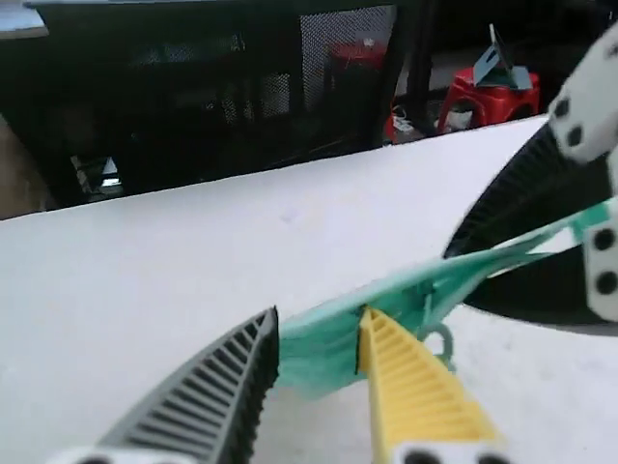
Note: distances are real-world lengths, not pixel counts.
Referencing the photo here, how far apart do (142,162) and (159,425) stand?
62.4 cm

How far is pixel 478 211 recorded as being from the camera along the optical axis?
164 millimetres

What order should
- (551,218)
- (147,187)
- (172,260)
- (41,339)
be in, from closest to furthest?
1. (551,218)
2. (41,339)
3. (172,260)
4. (147,187)

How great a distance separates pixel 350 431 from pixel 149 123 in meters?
0.493

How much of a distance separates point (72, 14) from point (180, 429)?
0.502m

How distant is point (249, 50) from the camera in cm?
55.4

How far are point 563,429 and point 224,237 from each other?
31.9 centimetres

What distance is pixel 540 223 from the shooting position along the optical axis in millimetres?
153

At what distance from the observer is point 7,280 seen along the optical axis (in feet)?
1.328

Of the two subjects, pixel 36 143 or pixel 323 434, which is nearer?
pixel 323 434

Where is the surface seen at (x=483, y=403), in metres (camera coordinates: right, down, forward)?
(0.114, 0.111, 0.285)

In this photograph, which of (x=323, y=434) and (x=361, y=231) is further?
(x=361, y=231)

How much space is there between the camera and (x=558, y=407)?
28.0cm

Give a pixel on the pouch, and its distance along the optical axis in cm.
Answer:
(333, 338), 14.1 cm

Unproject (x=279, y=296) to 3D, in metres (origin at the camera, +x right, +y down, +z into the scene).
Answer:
(-0.025, 0.053, 0.371)

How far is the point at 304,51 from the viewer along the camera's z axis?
590mm

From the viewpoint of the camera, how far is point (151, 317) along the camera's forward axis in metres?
0.361

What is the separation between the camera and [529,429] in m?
0.270
